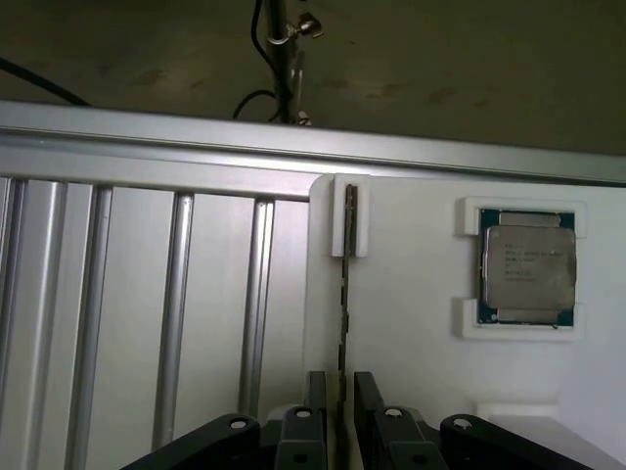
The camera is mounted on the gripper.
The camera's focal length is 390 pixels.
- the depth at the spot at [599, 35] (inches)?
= 45.0
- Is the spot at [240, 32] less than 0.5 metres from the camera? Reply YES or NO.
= NO
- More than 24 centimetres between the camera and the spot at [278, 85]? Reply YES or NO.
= YES
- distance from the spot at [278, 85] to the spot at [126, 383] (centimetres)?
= 38.9
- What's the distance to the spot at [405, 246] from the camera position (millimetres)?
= 184
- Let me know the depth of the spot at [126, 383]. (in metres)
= 0.182
